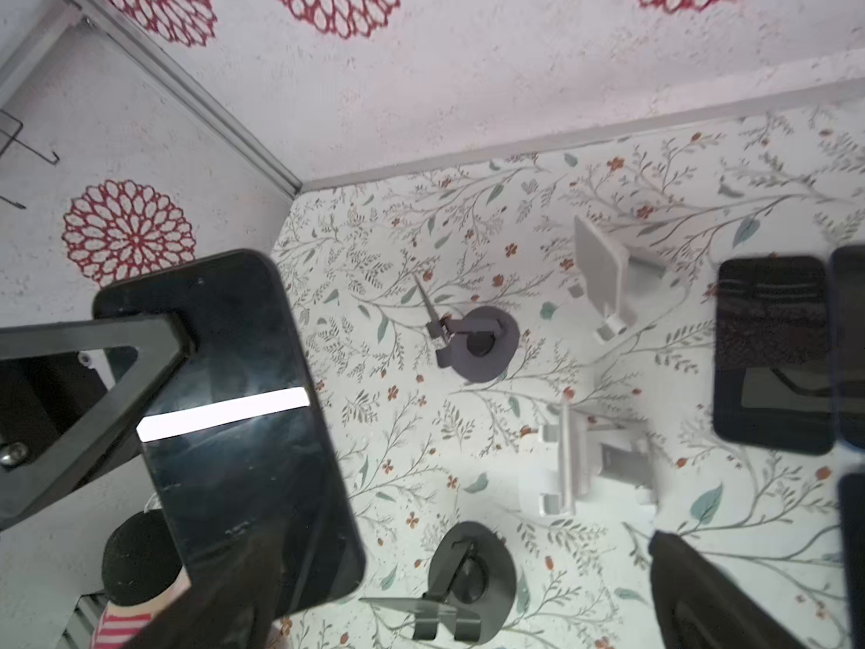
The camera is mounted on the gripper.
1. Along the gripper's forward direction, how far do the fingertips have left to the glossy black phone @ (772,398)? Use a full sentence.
Ignoring sideways offset, the glossy black phone @ (772,398) is ahead of the fingertips along the gripper's axis by 0.17m.
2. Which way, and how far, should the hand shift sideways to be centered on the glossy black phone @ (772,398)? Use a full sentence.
To be in line with the glossy black phone @ (772,398), the fingertips should slide 0.23m right.
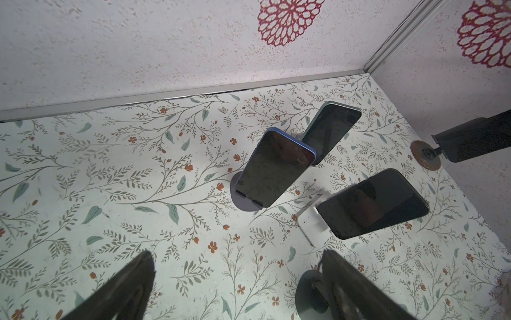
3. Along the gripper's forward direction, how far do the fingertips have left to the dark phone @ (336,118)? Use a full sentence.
Ignoring sideways offset, the dark phone @ (336,118) is ahead of the fingertips along the gripper's axis by 0.24m.
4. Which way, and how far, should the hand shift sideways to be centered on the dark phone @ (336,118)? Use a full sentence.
To be in line with the dark phone @ (336,118), the fingertips should slide 0.17m right.
